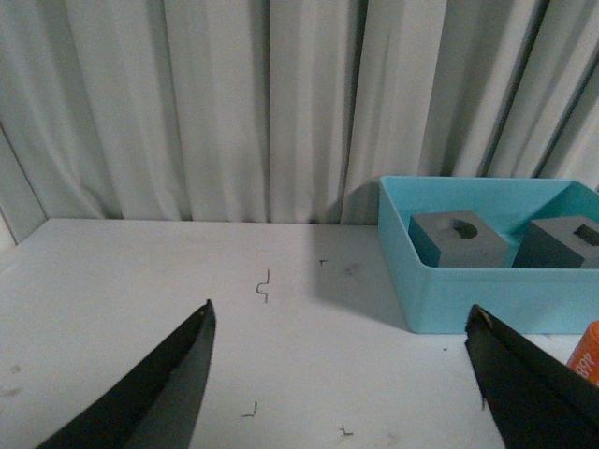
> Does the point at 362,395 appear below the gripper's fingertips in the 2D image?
Yes.
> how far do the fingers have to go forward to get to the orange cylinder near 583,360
It's 16.0cm.
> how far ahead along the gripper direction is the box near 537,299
Approx. 23.3cm.
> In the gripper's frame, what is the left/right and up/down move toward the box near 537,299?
Go 25.1cm right and 19.8cm down.
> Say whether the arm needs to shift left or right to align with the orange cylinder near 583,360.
I'm going with right.
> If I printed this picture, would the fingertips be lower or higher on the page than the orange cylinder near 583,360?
The fingertips are higher in the picture.
